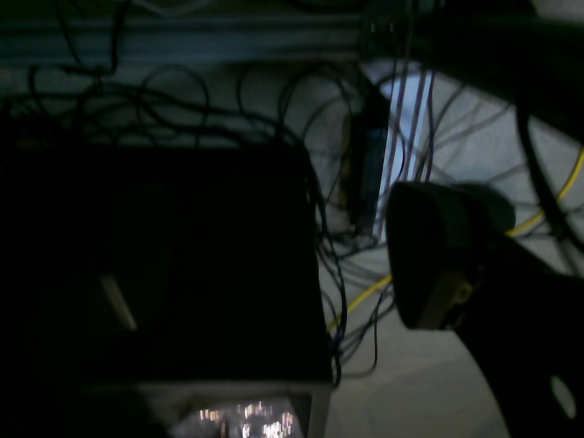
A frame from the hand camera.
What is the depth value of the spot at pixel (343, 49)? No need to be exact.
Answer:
Its depth is about 21 inches.
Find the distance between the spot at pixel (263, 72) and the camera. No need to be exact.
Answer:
The camera is 23 inches from the spot at pixel (263, 72).
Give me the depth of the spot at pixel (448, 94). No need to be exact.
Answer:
It's roughly 25 inches from the lens.
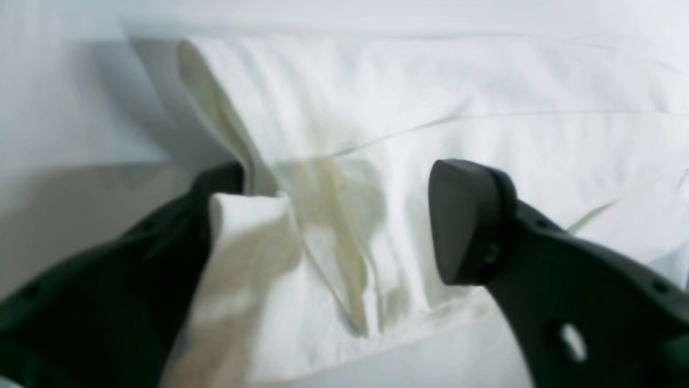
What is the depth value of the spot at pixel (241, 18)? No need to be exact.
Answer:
Its depth is about 5 inches.
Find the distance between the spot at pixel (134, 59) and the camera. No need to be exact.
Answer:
The camera is 4 inches from the spot at pixel (134, 59).
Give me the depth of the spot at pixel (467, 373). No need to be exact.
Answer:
It's roughly 7 inches from the lens.
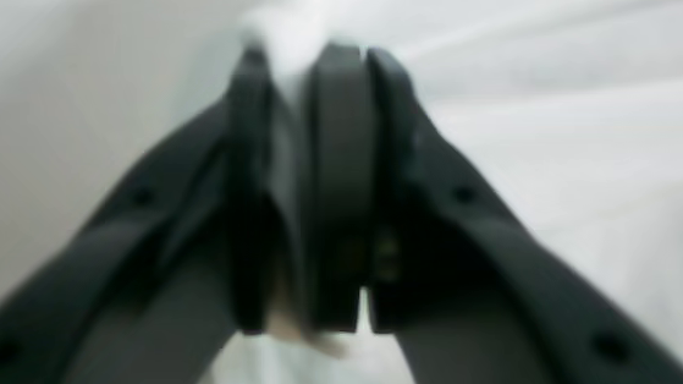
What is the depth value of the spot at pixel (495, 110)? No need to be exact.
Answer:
Its depth is about 6 inches.
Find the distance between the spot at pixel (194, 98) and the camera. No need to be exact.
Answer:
The camera is 8 inches from the spot at pixel (194, 98).
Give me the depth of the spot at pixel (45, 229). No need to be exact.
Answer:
It's roughly 9 inches from the lens.
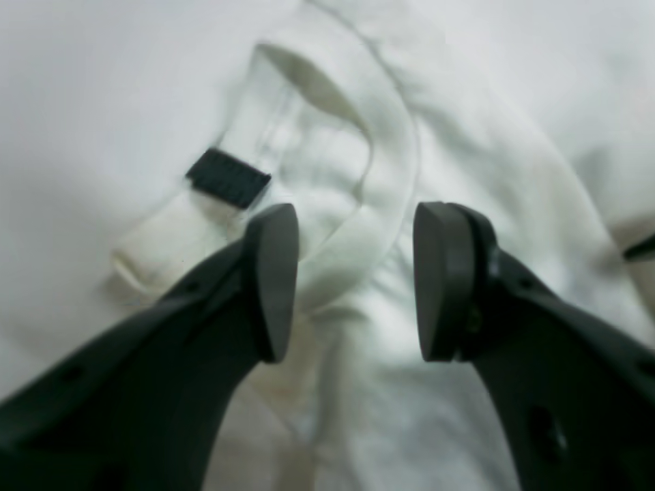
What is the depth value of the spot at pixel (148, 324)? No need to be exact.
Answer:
Its depth is about 3 inches.
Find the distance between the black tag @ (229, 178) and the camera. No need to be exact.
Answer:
The camera is 9 inches from the black tag @ (229, 178).
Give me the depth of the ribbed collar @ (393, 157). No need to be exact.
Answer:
It's roughly 8 inches from the lens.
